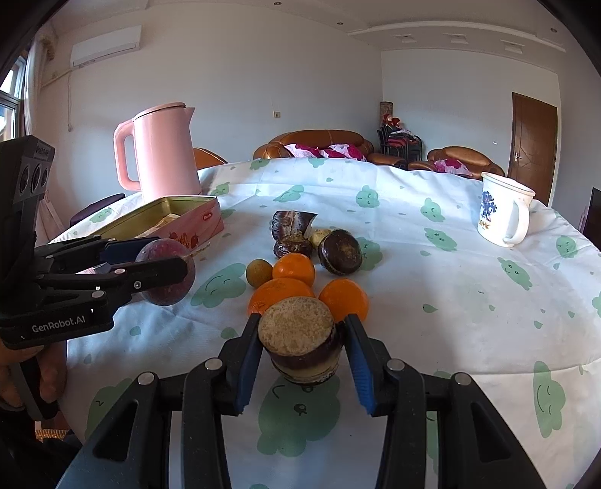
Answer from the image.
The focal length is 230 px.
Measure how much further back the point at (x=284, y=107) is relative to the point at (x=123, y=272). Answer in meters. 2.66m
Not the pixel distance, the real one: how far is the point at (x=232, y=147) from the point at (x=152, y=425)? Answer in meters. 2.89m
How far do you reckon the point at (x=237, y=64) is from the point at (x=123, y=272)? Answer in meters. 3.07m
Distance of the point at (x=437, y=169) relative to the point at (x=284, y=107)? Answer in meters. 2.30m
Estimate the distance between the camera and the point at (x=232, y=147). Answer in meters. 2.55m
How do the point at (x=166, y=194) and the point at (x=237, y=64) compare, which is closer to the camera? The point at (x=166, y=194)
